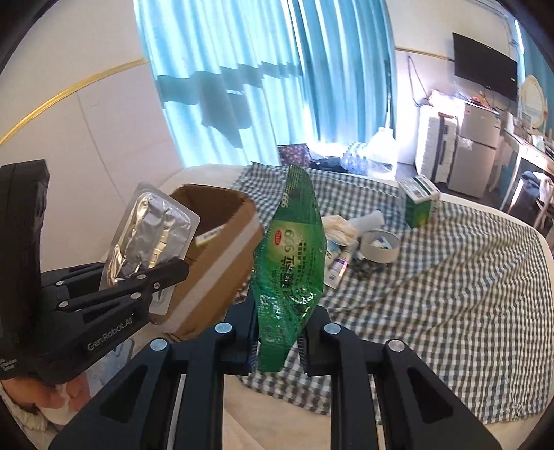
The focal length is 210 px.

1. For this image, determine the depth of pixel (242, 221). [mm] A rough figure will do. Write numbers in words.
three hundred sixty-nine millimetres
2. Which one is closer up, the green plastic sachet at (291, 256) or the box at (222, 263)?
the green plastic sachet
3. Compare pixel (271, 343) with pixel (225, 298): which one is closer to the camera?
pixel (271, 343)
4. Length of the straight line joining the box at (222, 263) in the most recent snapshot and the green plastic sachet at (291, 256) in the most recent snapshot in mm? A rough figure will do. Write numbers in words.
two hundred seventy-six millimetres
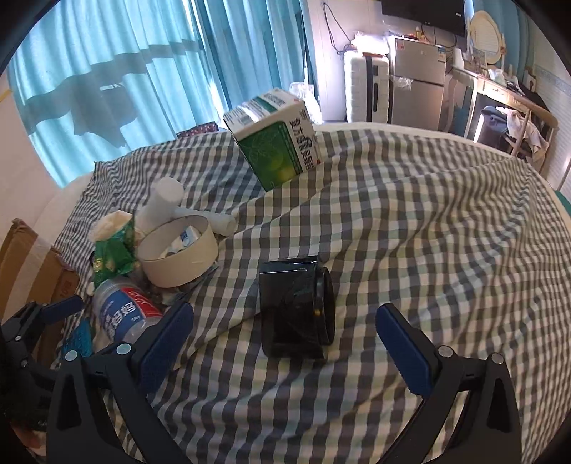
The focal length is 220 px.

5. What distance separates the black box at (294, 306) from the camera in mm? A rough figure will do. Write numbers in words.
one hundred thirty-three millimetres
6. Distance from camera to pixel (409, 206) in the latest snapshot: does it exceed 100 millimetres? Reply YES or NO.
YES
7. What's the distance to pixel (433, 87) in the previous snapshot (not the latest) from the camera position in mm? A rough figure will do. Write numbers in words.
one thousand one hundred fifty-eight millimetres
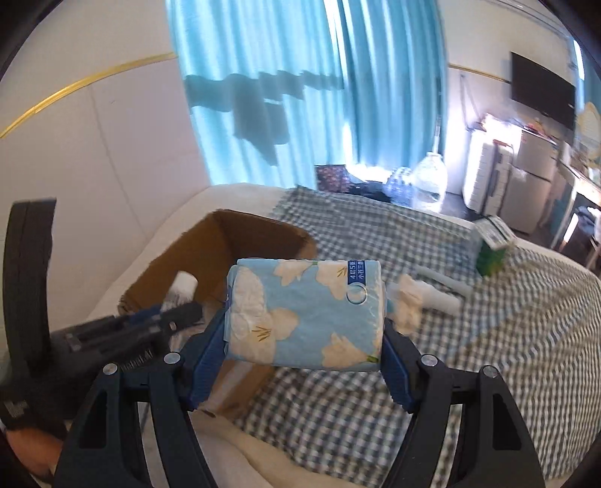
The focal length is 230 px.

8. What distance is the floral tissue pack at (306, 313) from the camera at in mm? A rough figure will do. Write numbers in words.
ninety-five millimetres
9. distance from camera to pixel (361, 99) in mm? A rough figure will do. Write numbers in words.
one thousand seven hundred fourteen millimetres
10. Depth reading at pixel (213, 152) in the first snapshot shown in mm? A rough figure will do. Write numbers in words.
one thousand one hundred one millimetres
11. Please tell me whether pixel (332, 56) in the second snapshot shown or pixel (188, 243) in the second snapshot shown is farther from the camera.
pixel (332, 56) in the second snapshot shown
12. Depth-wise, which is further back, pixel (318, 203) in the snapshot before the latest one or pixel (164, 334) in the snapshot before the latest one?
pixel (318, 203) in the snapshot before the latest one
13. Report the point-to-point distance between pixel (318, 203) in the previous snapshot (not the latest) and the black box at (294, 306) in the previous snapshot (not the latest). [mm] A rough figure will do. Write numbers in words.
one hundred nine millimetres
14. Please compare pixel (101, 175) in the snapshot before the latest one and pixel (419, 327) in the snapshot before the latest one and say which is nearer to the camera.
pixel (419, 327) in the snapshot before the latest one
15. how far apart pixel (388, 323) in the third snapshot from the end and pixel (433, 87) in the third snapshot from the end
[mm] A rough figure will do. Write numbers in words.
two thousand thirty-seven millimetres
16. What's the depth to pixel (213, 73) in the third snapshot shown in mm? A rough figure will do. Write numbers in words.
six hundred eighty-seven millimetres
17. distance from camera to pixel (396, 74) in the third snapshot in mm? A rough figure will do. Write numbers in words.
one thousand four hundred nineteen millimetres
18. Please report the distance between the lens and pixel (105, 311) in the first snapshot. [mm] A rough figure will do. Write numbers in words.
eighty-two millimetres
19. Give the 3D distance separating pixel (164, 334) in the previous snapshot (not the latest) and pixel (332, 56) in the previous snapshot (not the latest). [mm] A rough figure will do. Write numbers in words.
one thousand nine hundred thirty-nine millimetres
